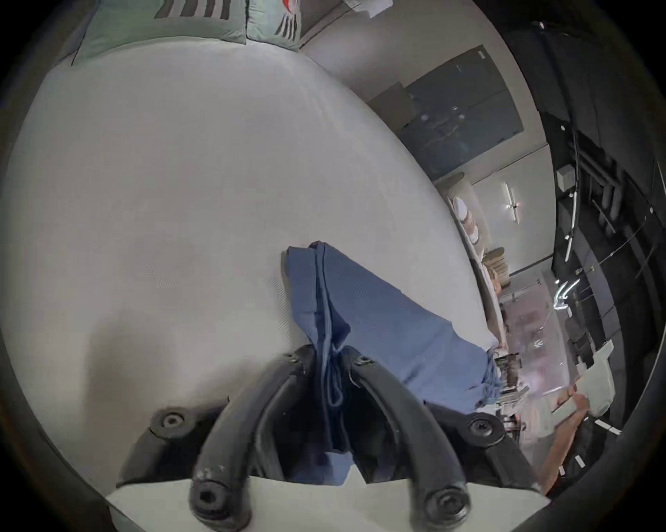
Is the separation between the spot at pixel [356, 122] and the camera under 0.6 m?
yep
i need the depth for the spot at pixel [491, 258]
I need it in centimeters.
Roughly 360.5 cm.
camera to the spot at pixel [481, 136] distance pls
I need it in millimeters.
Roughly 1905 mm.
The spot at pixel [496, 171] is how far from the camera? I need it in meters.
2.249 m.
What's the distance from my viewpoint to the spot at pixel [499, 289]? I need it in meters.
Maybe 4.112 m.
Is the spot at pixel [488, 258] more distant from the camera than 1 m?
yep
